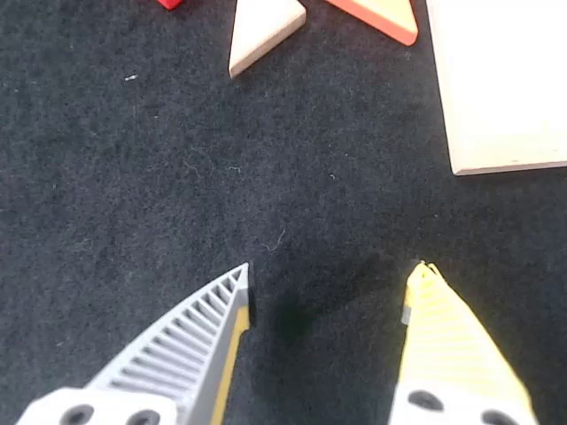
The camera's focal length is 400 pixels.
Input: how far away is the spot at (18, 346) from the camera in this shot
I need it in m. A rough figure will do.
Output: 0.14m
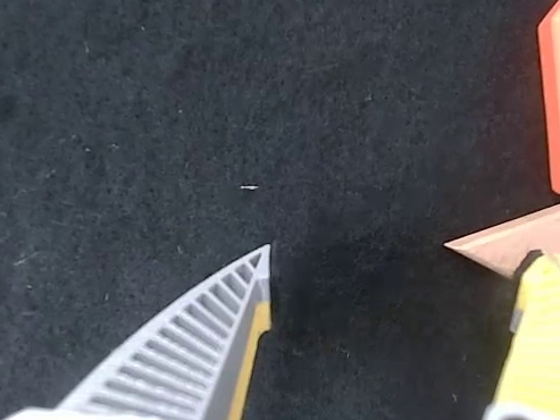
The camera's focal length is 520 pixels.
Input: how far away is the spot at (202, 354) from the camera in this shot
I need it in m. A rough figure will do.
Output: 0.09m
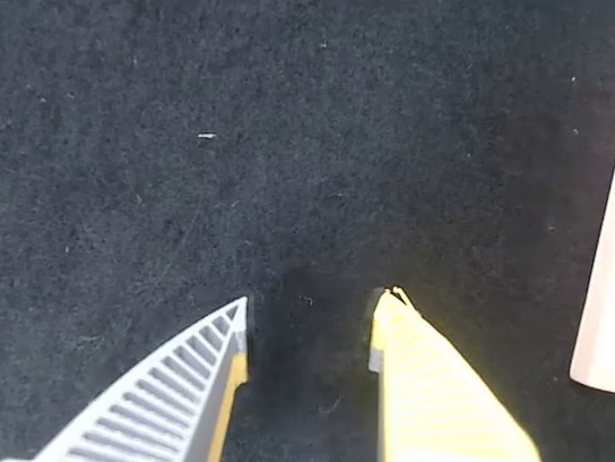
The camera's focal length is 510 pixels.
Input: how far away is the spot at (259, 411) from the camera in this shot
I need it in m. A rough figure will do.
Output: 0.14m
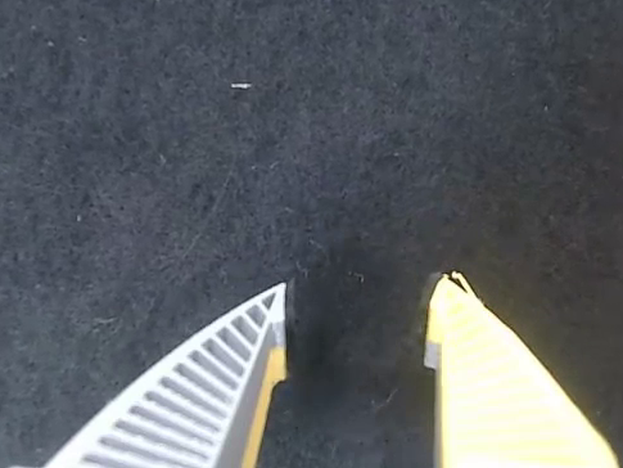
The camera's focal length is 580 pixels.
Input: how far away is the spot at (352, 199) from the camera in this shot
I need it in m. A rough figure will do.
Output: 0.14m
